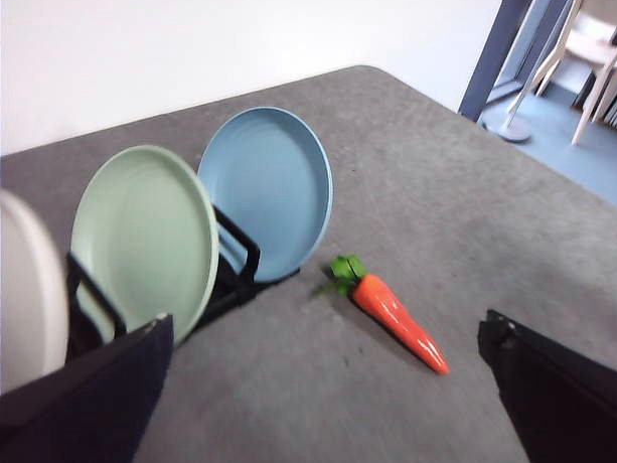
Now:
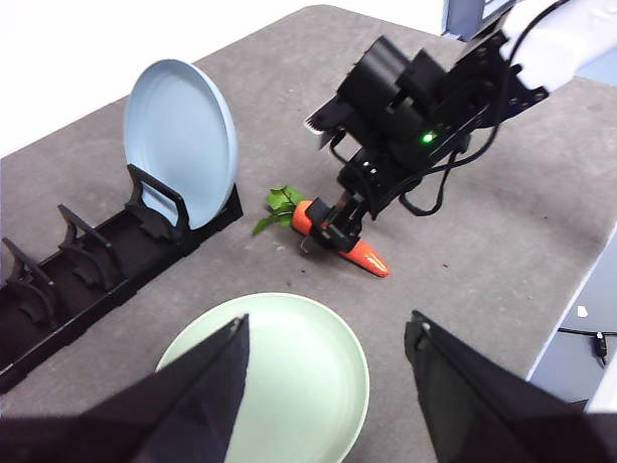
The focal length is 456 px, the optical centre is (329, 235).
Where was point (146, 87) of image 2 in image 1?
[237, 127]
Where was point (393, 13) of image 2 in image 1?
[424, 86]
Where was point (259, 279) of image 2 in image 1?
[315, 349]
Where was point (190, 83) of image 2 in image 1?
[290, 136]
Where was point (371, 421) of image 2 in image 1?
out of view
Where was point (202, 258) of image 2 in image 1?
[257, 313]
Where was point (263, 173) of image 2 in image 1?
hidden
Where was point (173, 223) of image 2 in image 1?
[236, 270]
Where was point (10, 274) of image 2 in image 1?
hidden
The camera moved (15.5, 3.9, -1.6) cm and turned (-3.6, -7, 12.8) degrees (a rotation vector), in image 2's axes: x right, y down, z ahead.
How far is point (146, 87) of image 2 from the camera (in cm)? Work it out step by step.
In image 1: (237, 127)
Lens distortion: small
With the camera's turn undone = (237, 127) rotated by (3.6, 7, -12.8) degrees = (268, 116)
Shift in x = 268 - 146 = 122 px
Pixels from centre = 268 - 329 = -61 px
Depth = (focal length * move right - pixels from centre * move ahead) / shift = (456 * 15.5 - (-61) * (-1.6)) / 122 = (7068 - 97.6) / 122 = 6970.4 / 122 = 57.1 cm
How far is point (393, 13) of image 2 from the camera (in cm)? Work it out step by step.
In image 1: (424, 86)
Lens distortion: small
With the camera's turn undone = (424, 86) rotated by (3.6, 7, -12.8) degrees = (445, 24)
Shift in x = 445 - 393 = 52 px
Pixels from centre = 445 - 329 = 116 px
Depth = (focal length * move right - pixels from centre * move ahead) / shift = (456 * 15.5 - 116 * (-1.6)) / 52 = (7068 - (-185.6)) / 52 = 7253.6 / 52 = 139.5 cm
